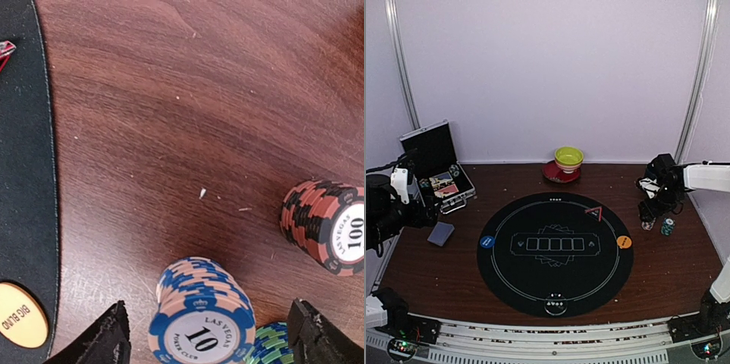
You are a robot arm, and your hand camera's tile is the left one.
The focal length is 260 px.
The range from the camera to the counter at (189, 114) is 12.5 centimetres.
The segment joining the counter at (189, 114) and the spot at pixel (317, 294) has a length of 13.1 centimetres.
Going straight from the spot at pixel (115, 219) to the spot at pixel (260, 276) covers 8.4 centimetres.
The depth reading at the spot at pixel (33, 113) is 12.2 centimetres.
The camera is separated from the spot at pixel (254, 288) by 13.3 centimetres.
